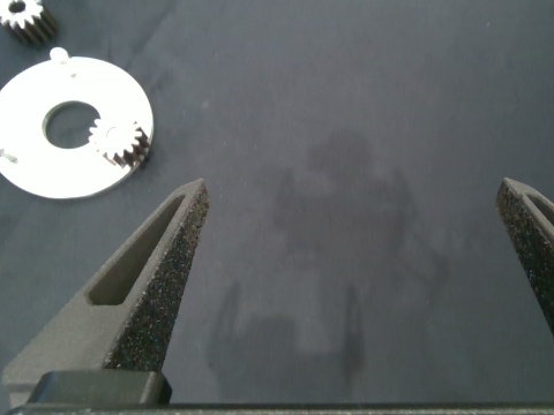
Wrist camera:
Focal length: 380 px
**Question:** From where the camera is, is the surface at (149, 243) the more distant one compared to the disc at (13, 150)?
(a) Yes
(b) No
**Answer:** b

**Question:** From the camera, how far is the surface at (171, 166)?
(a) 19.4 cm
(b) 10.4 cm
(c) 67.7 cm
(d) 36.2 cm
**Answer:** d

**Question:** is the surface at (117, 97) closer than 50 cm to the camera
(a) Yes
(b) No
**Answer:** a

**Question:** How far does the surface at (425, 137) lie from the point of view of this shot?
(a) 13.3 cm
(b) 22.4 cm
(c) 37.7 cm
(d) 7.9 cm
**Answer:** c

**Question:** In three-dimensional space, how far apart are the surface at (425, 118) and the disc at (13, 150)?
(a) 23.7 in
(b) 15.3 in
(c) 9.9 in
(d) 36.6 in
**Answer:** b

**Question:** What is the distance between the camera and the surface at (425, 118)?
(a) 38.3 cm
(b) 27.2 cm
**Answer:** a

